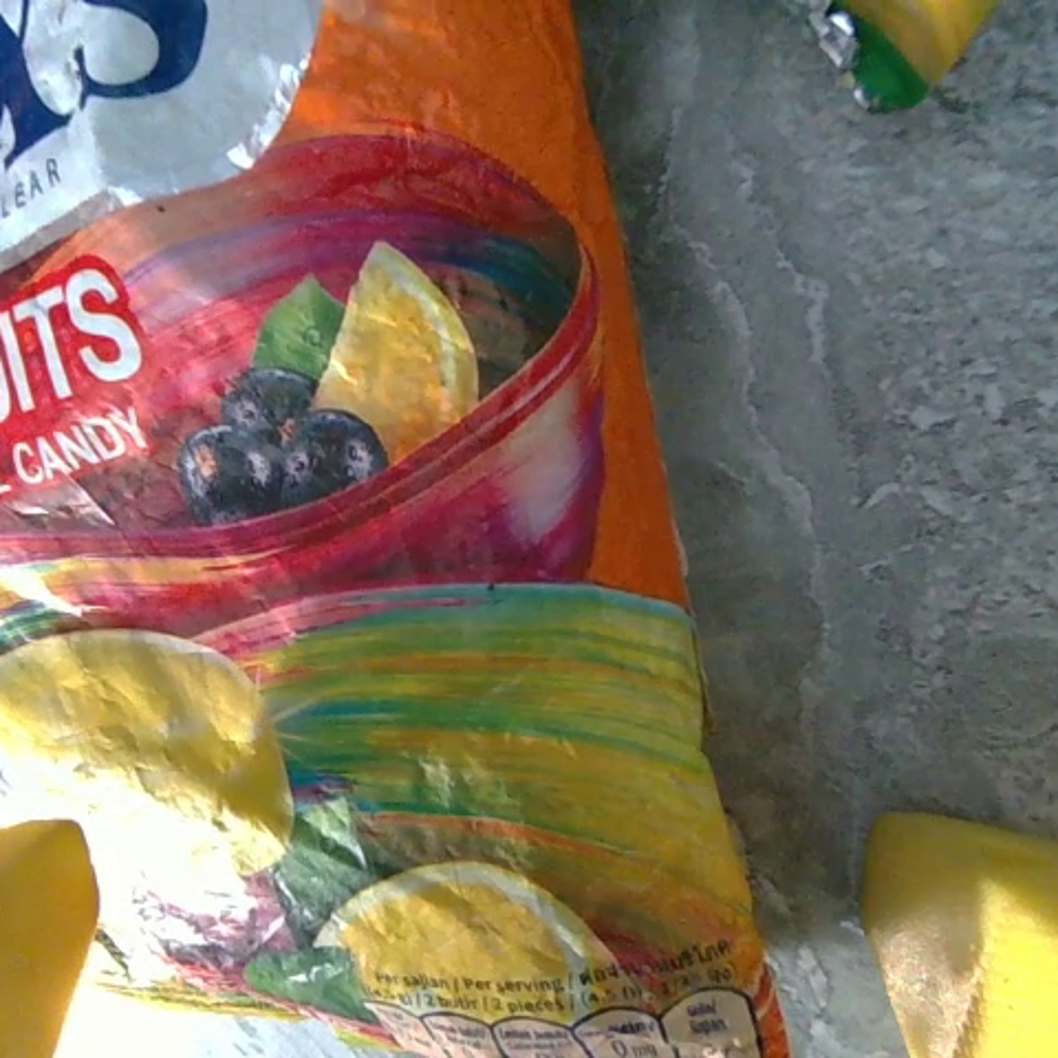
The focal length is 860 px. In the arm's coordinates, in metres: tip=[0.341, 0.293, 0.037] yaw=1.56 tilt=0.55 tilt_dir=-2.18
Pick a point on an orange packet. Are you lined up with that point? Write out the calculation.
Orange packet: at (316, 552)
Spot straight below the gripper: (480, 855)
Gap right in the picture ≈ -0.010 m
Gap up in the picture ≈ 0.035 m
Picture right, in the arm's axes = (cos(yaw), sin(yaw)) = (cos(1.56), sin(1.56)) = (0.011, 1.000)
Picture up, in the arm's axes = (-sin(yaw), cos(yaw)) = (-1.000, 0.011)
Move = gap right · picture right + gap up · picture up = -0.010 · (0.011, 1.000) + 0.035 · (-1.000, 0.011) = (-0.035, -0.010) m
Target = tip + move = (0.341, 0.293) + (-0.035, -0.010) = (0.306, 0.283) m
Length of the move = √((-0.035)² + (-0.010)²) = 0.036 m
Lined up (within 0.02 m)? 0.036 ≥ 0.02, so no
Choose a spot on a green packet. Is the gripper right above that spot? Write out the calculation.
Green packet: at (898, 34)
Spot straight below the gripper: (480, 855)
Gap right in the picture ≈ 0.037 m
Gap up in the picture ≈ 0.076 m
Picture right, in the arm's axes = (cos(yaw), sin(yaw)) = (cos(1.56), sin(1.56)) = (0.011, 1.000)
Picture up, in the arm's axes = (-sin(yaw), cos(yaw)) = (-1.000, 0.011)
Move = gap right · picture right + gap up · picture up = 0.037 · (0.011, 1.000) + 0.076 · (-1.000, 0.011) = (-0.076, 0.038) m
Target = tip + move = (0.341, 0.293) + (-0.076, 0.038) = (0.265, 0.331) m
Length of the move = √((-0.076)² + 0.038²) = 0.085 m
Lined up (within 0.02 m)? 0.085 ≥ 0.02, so no
